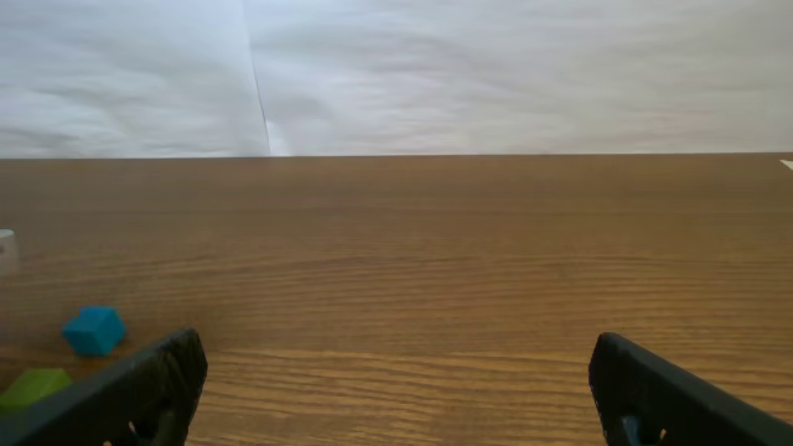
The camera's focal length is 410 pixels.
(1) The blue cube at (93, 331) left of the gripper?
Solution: Yes.
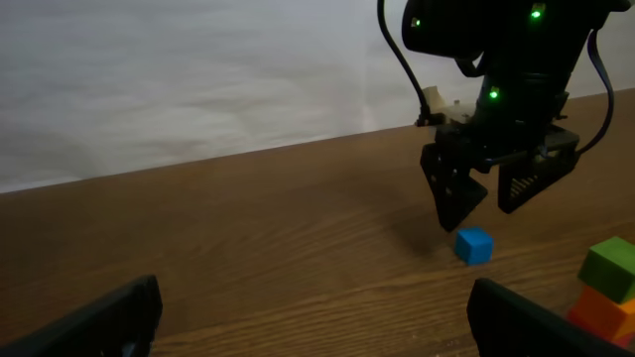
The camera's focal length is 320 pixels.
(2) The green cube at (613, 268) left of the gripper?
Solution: No.
